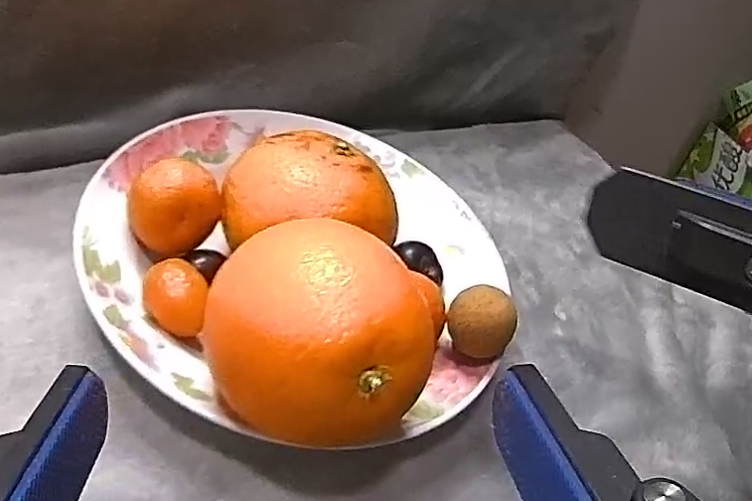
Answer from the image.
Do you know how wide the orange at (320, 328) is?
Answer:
6.1 centimeters.
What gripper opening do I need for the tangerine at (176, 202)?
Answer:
3.7 centimeters.
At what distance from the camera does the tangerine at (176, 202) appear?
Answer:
22.3 centimeters.
